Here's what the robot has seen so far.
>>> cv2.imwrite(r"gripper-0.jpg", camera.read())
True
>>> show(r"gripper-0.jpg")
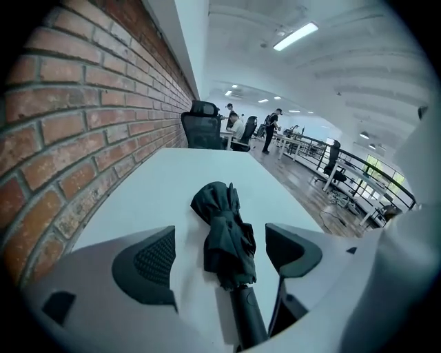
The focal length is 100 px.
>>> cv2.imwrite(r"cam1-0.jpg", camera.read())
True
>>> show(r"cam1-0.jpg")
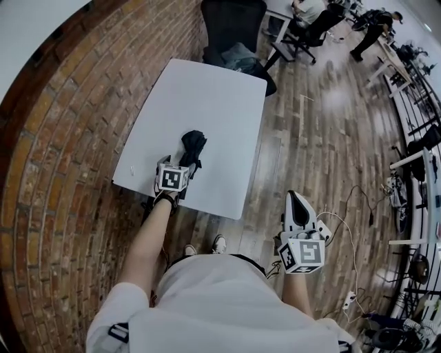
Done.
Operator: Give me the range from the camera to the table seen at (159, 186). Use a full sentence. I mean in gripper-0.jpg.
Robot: From the look of it, the table seen at (159, 186) is 300mm from the camera.
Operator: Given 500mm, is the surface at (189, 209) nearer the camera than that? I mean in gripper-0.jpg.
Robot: Yes
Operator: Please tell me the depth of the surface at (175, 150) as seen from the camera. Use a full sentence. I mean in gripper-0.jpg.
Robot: Along the camera's viewing axis, the surface at (175, 150) is 616mm out.
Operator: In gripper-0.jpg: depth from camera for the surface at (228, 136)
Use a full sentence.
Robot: Relative to the camera, the surface at (228, 136) sits at a depth of 1746mm.
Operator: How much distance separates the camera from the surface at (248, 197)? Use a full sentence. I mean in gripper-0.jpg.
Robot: The distance from the camera to the surface at (248, 197) is 301mm.
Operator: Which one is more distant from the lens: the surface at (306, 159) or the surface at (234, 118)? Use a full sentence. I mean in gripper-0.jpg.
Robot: Of the surface at (306, 159) and the surface at (234, 118), the one with the larger depth is the surface at (306, 159).
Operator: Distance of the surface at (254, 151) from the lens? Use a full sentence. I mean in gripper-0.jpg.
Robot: In camera coordinates, the surface at (254, 151) has a depth of 3628mm.
